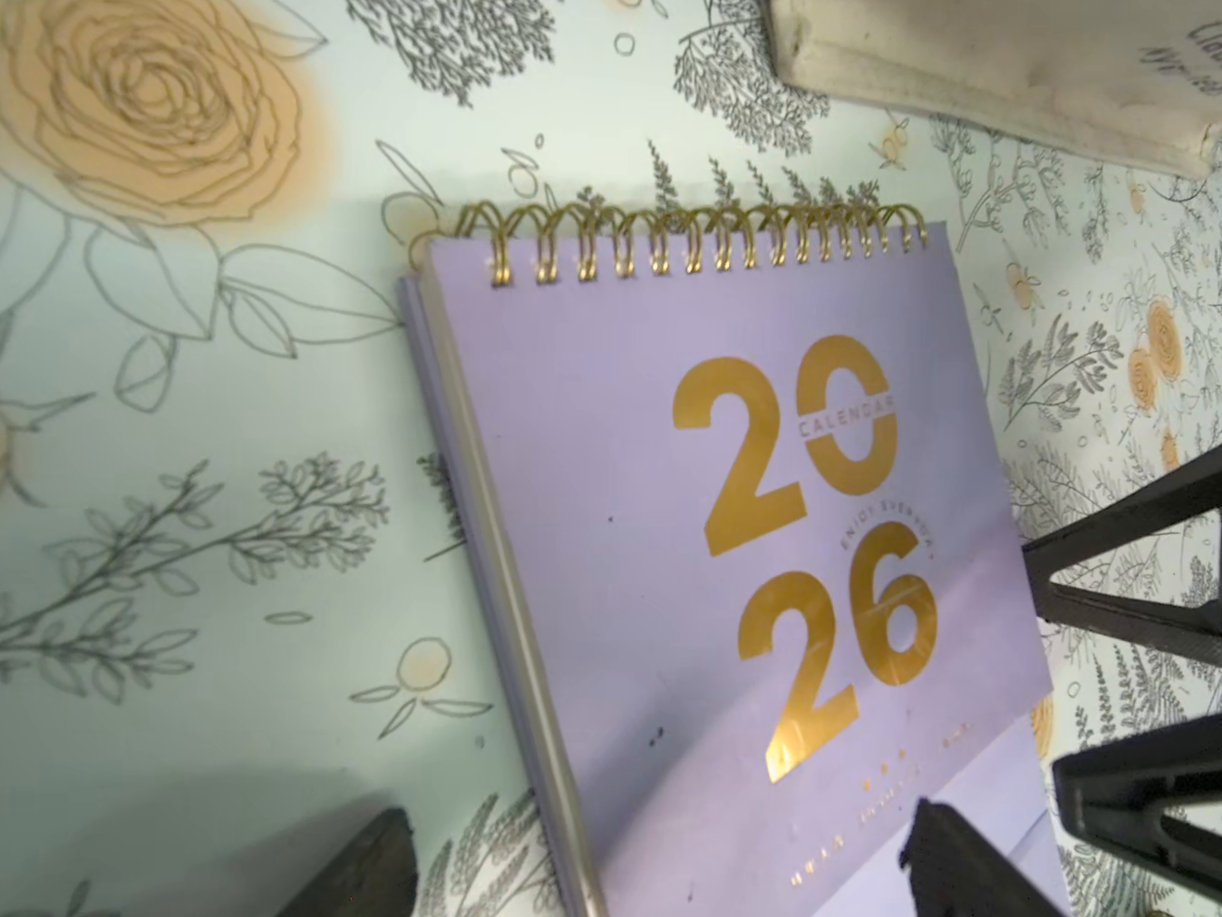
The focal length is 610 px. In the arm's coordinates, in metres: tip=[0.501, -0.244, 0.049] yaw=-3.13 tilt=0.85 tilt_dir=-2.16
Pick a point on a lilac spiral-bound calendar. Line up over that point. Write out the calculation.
Lilac spiral-bound calendar: pixel (717, 442)
Spot straight below the gripper: (607, 805)
Offset right in the picture ~ 0.022 m
Offset up in the picture ~ 0.065 m
Picture right, in the arm's axes = (cos(yaw), sin(yaw)) = (cos(-3.13), sin(-3.13)) = (-1.000, -0.012)
Picture up, in the arm's axes = (-sin(yaw), cos(yaw)) = (0.012, -1.000)
Move = offset right * picture right + offset up * picture up = 0.022 * (-1.000, -0.012) + 0.065 * (0.012, -1.000) = (-0.021, -0.065) m
New position = tip + move = (0.501, -0.244) + (-0.021, -0.065) = (0.480, -0.309) m
Length of the move = sqrt((-0.021)**2 + (-0.065)**2) = 0.068 m
Lined up to begin with (within 0.02 m)? 0.068 >= 0.02, so no
